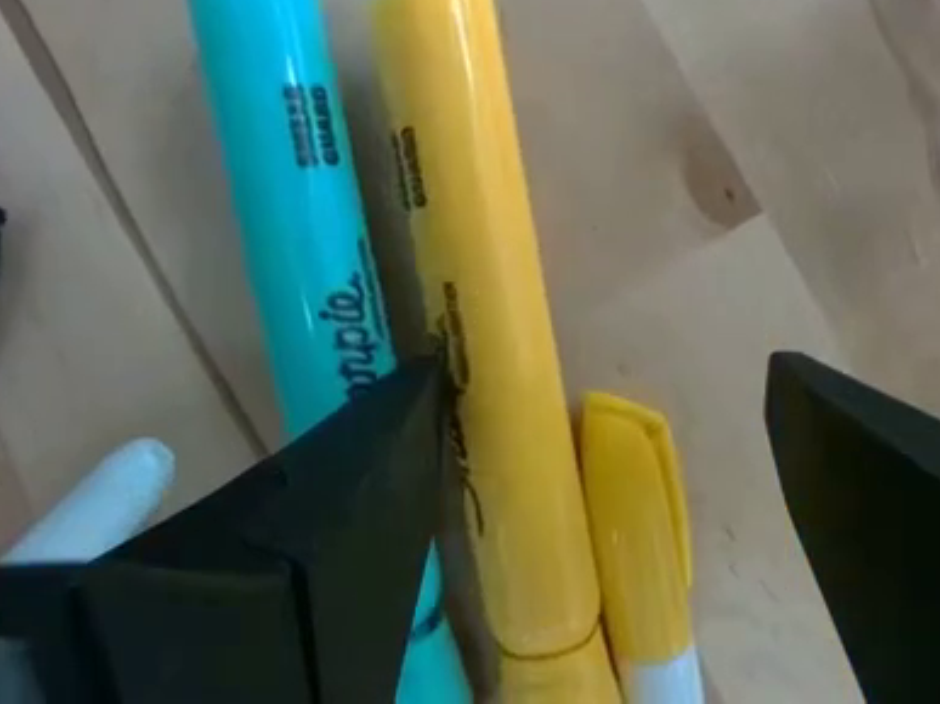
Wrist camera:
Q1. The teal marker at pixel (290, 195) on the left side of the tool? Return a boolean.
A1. true

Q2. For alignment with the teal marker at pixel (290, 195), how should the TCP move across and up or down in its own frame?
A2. left by 45 millimeters; up by 27 millimeters

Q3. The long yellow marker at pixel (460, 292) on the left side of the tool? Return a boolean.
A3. true

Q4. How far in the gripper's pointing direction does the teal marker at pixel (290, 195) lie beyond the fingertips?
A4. around 6 millimeters

